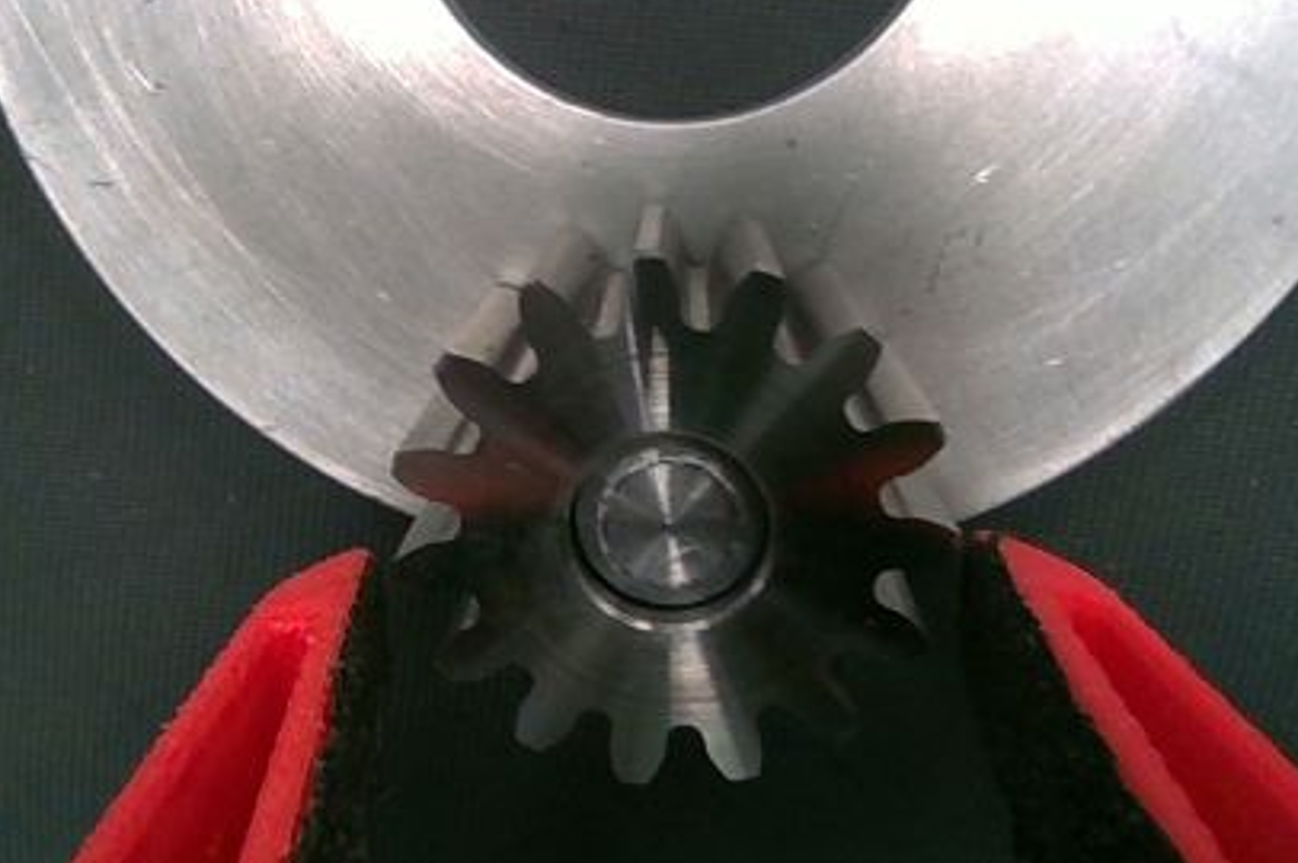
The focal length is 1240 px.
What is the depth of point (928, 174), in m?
0.111
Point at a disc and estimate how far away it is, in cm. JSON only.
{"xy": [1142, 81], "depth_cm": 10.8}
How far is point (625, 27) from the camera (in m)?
0.115
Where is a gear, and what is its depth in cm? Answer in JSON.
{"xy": [672, 528], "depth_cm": 9.1}
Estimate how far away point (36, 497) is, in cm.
13.1
